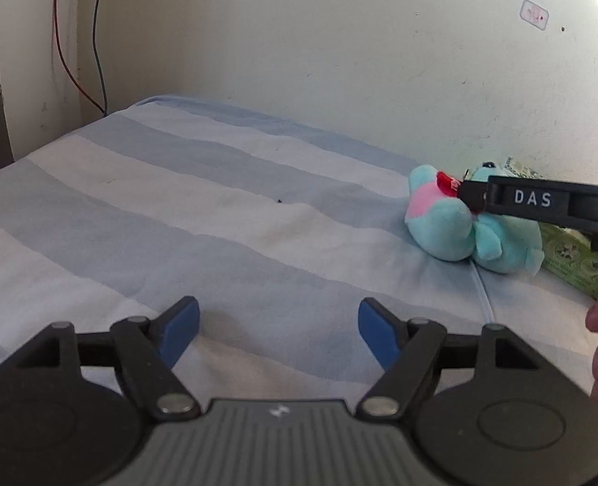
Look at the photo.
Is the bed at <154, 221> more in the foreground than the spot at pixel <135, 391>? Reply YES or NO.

NO

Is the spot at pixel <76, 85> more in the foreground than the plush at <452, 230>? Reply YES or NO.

NO

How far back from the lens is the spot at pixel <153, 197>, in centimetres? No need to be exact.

Approximately 22cm

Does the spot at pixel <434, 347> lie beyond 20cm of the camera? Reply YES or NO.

NO

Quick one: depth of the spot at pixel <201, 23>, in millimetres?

Approximately 328mm

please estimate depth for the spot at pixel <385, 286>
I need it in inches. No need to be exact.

Approximately 8in

